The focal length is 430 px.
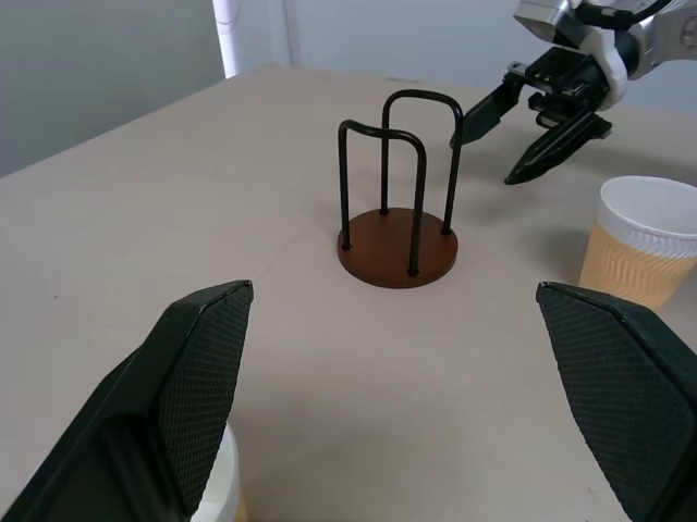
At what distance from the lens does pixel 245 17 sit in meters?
0.97

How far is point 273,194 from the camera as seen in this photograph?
0.47 metres

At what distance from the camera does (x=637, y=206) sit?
0.944ft

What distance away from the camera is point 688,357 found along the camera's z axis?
0.07 metres

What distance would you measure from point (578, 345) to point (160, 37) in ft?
3.35

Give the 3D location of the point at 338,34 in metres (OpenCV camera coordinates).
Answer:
(-0.022, -0.481, 0.895)

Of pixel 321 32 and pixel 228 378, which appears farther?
pixel 321 32

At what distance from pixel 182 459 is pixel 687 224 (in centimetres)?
31.8

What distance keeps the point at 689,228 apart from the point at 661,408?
0.27 meters

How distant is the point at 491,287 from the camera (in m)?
0.34

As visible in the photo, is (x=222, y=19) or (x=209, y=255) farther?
(x=222, y=19)

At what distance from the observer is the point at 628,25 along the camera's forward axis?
31.4 centimetres

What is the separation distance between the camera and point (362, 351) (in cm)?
29.8

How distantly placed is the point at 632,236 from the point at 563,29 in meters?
0.17

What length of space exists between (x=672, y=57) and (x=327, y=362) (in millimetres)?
350

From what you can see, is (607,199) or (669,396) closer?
(669,396)

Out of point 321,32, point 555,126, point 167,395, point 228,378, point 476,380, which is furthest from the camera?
point 321,32

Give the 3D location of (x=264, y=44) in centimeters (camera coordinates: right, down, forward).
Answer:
(-19.5, -50.6, 98.3)

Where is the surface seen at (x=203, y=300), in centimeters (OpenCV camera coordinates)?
(-2.7, 0.7, 8.0)

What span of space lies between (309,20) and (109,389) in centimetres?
100.4

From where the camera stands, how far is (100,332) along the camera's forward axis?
0.33 metres

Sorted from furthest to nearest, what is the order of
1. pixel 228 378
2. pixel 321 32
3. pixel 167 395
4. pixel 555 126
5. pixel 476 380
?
pixel 321 32 > pixel 555 126 > pixel 476 380 > pixel 228 378 > pixel 167 395

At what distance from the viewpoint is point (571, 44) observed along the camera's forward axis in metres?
0.33
